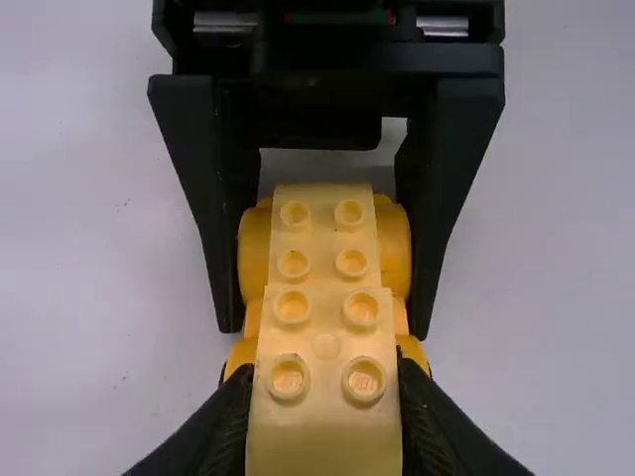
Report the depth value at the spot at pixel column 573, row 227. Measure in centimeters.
16 cm
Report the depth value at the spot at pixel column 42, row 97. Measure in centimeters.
21 cm
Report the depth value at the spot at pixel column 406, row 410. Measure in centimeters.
8 cm
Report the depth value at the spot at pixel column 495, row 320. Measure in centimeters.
14 cm
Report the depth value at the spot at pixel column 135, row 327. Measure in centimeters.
14 cm
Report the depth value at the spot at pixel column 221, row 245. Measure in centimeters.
12 cm
